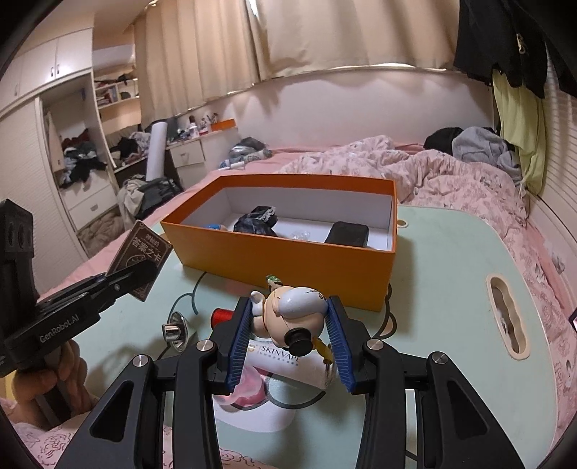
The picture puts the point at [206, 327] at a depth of 18 cm.
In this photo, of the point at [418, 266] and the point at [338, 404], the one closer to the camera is the point at [338, 404].
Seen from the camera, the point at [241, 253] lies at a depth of 19 cm.
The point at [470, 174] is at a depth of 62 cm.
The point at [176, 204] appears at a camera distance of 105 cm.
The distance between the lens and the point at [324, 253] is 15 cm.
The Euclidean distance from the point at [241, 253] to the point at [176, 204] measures 104 cm.
